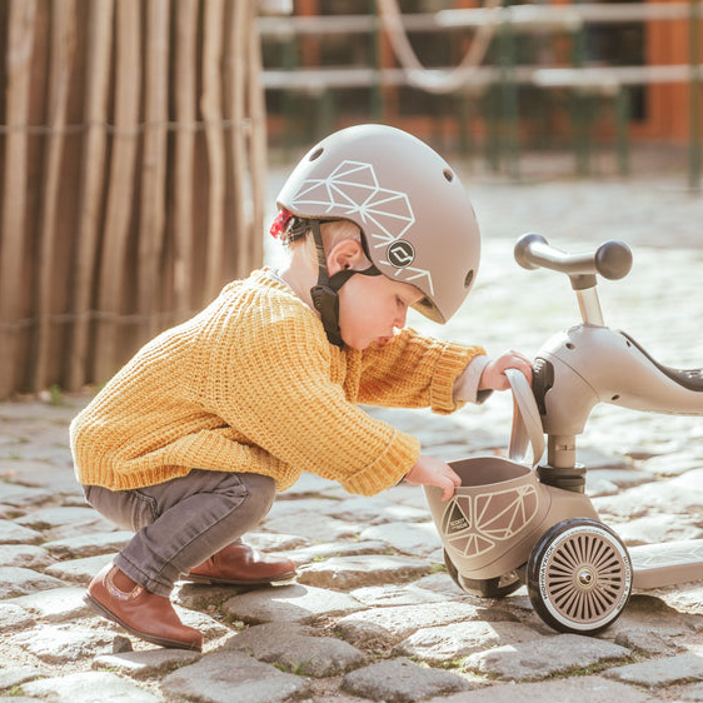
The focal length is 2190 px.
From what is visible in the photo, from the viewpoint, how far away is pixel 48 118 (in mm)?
7638

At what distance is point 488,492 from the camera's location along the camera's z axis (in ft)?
14.1

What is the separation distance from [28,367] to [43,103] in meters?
0.96

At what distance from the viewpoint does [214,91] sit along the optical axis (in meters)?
8.07

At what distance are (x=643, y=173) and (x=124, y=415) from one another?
602 inches

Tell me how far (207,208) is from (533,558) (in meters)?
4.14

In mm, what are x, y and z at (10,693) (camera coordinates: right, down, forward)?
(-595, 597, 3816)

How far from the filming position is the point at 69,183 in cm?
777

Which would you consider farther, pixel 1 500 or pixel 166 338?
pixel 1 500

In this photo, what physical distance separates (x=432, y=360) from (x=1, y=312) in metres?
3.18

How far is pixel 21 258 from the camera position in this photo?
25.1 ft

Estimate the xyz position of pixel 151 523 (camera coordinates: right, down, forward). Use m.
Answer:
(-0.40, 0.34, 4.36)

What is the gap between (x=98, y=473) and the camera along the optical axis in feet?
14.4

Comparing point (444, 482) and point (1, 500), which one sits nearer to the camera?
point (444, 482)

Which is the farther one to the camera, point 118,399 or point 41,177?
point 41,177

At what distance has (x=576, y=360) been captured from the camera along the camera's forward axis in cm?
439

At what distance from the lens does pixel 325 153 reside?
440 centimetres

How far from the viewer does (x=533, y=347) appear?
8.87 metres

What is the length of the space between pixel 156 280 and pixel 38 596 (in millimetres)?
3425

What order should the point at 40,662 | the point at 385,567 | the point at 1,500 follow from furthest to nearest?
the point at 1,500 → the point at 385,567 → the point at 40,662

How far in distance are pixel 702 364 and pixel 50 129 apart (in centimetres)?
250

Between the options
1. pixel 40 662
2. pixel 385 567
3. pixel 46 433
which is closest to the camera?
pixel 40 662

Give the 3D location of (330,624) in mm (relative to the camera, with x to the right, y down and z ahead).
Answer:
(-42, 554, 4435)
